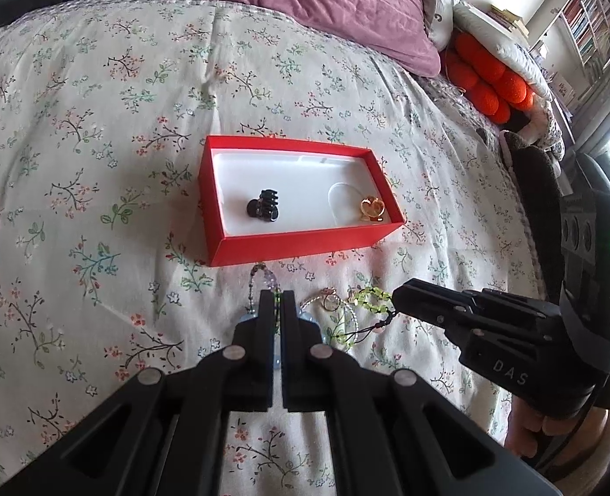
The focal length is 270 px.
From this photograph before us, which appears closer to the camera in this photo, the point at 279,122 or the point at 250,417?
the point at 250,417

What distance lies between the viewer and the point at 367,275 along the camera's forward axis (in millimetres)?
277

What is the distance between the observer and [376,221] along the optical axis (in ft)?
0.82

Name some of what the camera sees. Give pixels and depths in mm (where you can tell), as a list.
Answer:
- small pearly strand (323, 302)
- floral bedspread (67, 165): 171 mm

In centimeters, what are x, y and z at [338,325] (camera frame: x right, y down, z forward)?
(3.1, 7.0, 24.0)

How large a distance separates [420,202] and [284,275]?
0.25 m

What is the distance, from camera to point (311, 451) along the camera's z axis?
17.6 cm

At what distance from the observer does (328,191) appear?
10.04 inches

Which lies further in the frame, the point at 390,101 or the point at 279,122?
the point at 390,101

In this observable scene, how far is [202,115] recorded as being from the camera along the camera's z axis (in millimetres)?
252

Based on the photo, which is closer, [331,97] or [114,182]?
[114,182]

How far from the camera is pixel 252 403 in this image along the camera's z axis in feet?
0.22

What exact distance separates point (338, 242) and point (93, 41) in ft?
1.38

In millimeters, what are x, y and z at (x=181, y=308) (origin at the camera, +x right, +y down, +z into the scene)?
(-90, 46, 182)

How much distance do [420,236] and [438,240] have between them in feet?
0.12

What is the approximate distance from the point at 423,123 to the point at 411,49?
32.3 centimetres

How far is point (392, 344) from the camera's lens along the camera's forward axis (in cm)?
25.6

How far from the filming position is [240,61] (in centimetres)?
29.0
